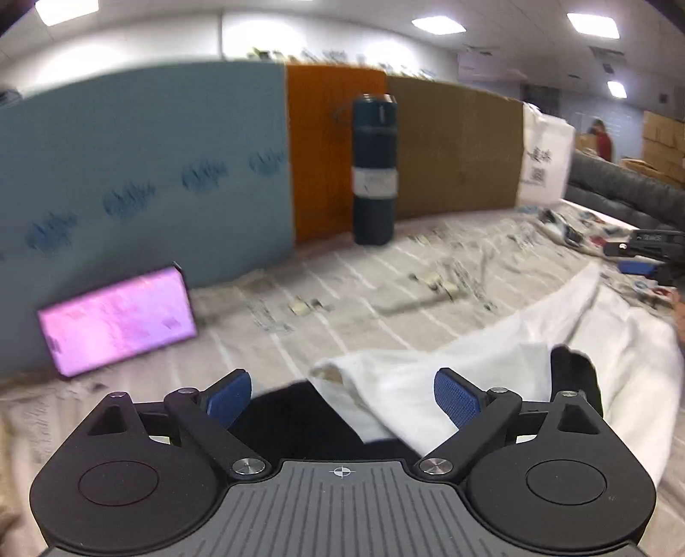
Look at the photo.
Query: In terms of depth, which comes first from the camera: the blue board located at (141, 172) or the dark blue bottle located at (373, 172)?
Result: blue board
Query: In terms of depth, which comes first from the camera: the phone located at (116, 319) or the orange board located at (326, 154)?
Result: phone
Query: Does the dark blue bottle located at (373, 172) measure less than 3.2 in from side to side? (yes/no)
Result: Yes
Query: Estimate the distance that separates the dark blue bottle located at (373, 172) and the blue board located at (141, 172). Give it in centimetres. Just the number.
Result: 29.4
